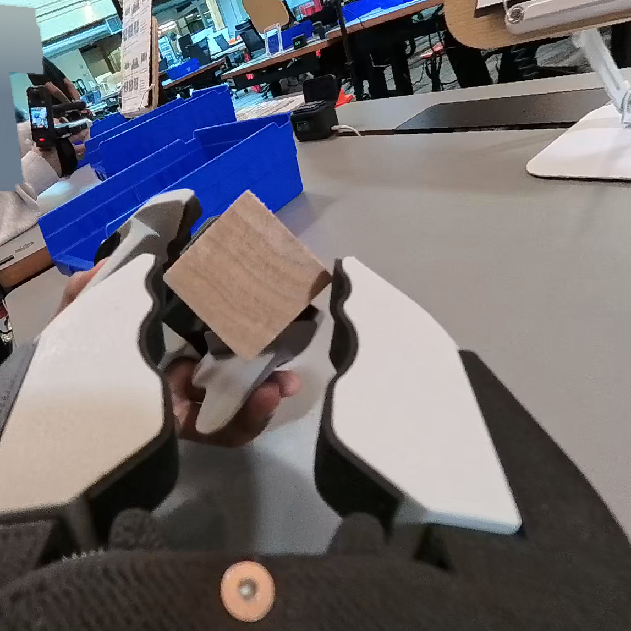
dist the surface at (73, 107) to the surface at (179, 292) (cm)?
158.3 centimetres
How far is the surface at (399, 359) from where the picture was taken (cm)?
9.5 centimetres
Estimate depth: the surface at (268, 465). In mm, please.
256 millimetres
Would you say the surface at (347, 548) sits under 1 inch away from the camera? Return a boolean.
false
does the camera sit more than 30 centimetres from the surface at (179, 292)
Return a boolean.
false
